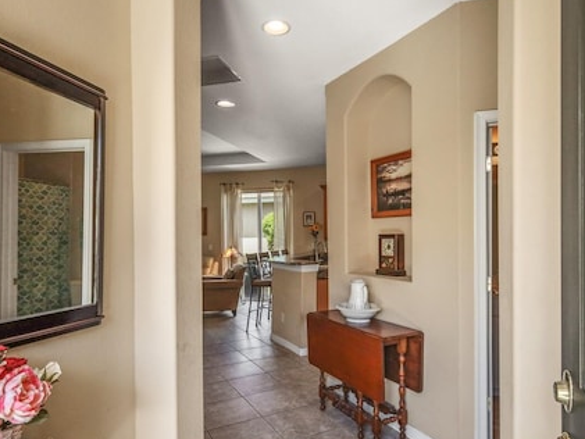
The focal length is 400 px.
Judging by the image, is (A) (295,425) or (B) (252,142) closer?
(A) (295,425)

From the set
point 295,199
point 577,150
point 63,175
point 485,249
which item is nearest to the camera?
point 577,150

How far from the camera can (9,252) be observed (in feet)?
3.43

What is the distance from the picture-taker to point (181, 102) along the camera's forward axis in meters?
1.52

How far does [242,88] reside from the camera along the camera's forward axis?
3.78 m

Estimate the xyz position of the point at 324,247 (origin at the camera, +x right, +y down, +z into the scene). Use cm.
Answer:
(68, 62, 840)

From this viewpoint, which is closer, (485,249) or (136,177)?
(136,177)

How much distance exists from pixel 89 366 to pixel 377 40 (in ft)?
8.55

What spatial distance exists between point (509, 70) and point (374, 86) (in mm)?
2111

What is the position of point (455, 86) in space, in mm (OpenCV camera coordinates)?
(950, -769, 2341)

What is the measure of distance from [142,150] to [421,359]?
2.08 meters

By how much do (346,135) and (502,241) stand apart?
2.30 m

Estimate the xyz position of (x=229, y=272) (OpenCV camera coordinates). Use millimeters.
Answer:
(-1095, 953, 6938)

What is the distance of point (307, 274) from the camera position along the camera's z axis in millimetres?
4606

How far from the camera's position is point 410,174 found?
2925 millimetres

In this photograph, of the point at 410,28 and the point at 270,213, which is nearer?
the point at 410,28

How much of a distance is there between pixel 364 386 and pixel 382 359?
25 cm

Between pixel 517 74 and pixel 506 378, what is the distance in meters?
0.87

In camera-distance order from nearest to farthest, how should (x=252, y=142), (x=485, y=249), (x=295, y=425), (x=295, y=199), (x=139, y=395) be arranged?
(x=139, y=395)
(x=485, y=249)
(x=295, y=425)
(x=252, y=142)
(x=295, y=199)

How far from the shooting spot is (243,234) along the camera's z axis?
943 cm

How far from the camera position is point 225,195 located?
9364mm

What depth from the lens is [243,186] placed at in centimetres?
934

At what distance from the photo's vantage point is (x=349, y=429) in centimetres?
273
